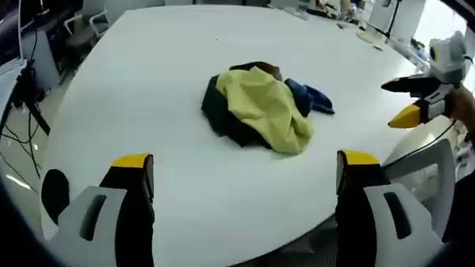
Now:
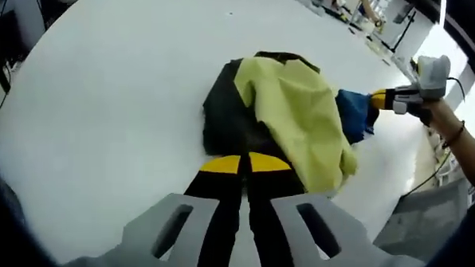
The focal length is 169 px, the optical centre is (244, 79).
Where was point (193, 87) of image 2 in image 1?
[190, 95]
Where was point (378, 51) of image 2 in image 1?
[369, 39]
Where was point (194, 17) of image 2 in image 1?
[188, 47]
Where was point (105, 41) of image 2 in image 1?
[127, 75]
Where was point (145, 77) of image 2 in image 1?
[159, 93]
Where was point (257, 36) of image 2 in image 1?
[238, 53]
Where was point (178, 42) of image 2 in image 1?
[178, 68]
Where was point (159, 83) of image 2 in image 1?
[169, 95]
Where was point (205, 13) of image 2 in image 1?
[196, 43]
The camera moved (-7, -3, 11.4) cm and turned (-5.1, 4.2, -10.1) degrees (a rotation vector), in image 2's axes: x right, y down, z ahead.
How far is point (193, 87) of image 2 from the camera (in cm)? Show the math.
Same point in image 1: (190, 95)
Lens distortion: small
Corrected for the turn = (190, 95) rotated by (5.1, -4.2, 10.1) degrees = (175, 69)
Parallax in x = 175 − 193 = -18 px
Pixels from centre = 175 − 244 = -69 px
Depth = (focal length × move right − pixels from centre × move ahead) ÷ parallax = (169 × (-7) − (-69) × 11.4) ÷ (-18) = (-1183 − (-786.6)) ÷ (-18) = -396.4 ÷ (-18) = 22.0 cm
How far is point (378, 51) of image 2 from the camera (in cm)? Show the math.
Same point in image 1: (369, 39)
Lens distortion: too large to triangulate
Depth by eye ≈ 106.4 cm
